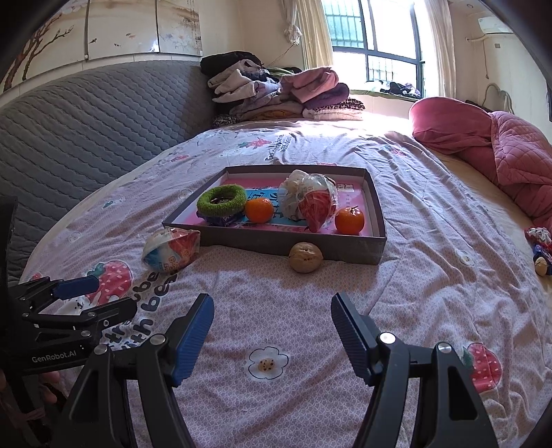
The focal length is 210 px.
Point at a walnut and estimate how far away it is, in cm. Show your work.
Location: (305, 262)
Edge pixels: (288, 257), (323, 257)
Span in pixels = 323 - 288 = 35 px
Real span ~ 3.6 cm
Distance = focal length * real span / span in pixels = 210 * 3.6 / 35 = 21.6 cm
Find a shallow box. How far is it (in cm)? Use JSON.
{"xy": [339, 250], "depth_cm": 22.3}
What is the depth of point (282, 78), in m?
1.020
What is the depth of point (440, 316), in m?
0.146
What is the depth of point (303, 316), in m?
0.177
